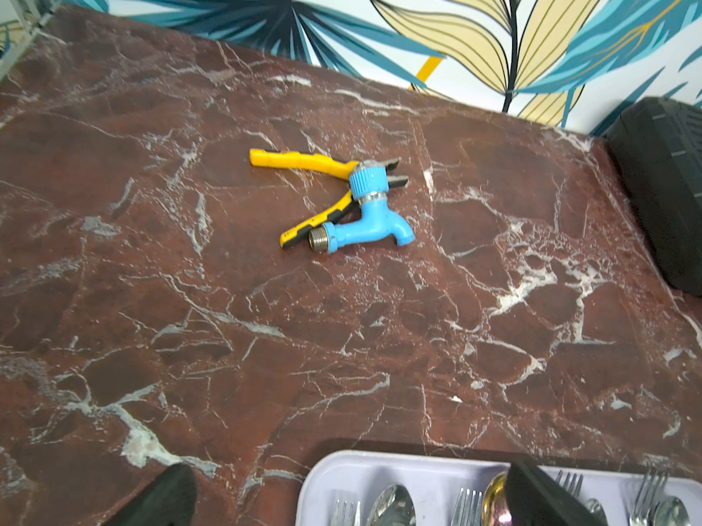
Input: how much further does the gripper need to advance to be level with the spoon @ (391,521)
[A] 2.8 inches
[B] 1.4 inches
Output: [A] 2.8 inches
Input: side-to-side offset of the spoon @ (391,521) from fingertips
[A] 1.1 inches right
[B] 1.1 inches left
Output: [A] 1.1 inches right
